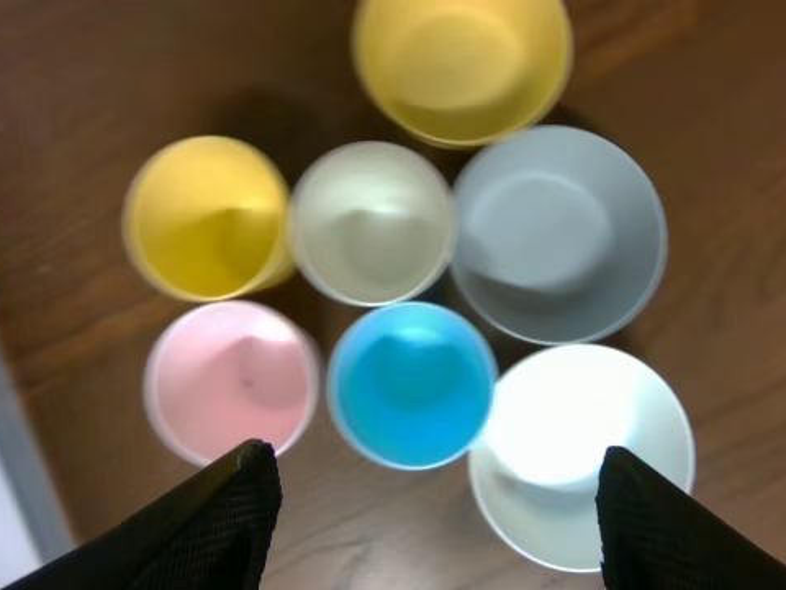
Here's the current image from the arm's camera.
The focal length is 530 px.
The horizontal and vertical correction to target the yellow cup at <462, 59> is 18 mm right and 66 mm up.
The straight-line distance between the gripper tips and the pink cup at <233, 359> is 256 mm.
Relative to the jaws, the side-to-side position of the blue cup at <411, 376> is 13 mm left.
The along-axis distance from the fingertips to the yellow cup at <462, 59> works out to 301 mm.
Looking down the gripper's axis, the fingertips are behind the blue cup at <411, 376> by 203 mm.
